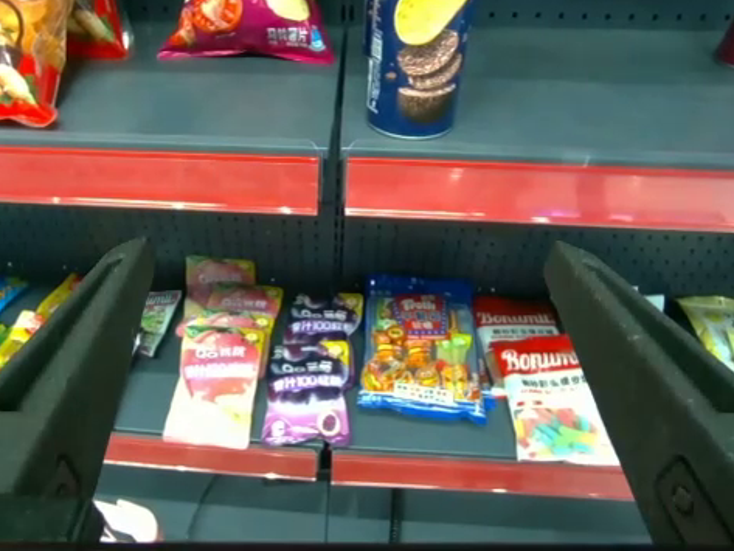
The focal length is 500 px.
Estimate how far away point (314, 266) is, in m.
0.807
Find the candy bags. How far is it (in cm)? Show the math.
Location: (283, 379)
Edges: (269, 365), (352, 373)
Span in the image = √((352 − 269)² + (373 − 365)²) = 83 px
True span ≈ 11.7 cm
Depth = focal length × true span / span in the image = 500 × 11.7 / 83 = 70.5 cm
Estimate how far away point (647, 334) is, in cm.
9.9
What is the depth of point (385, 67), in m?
0.341
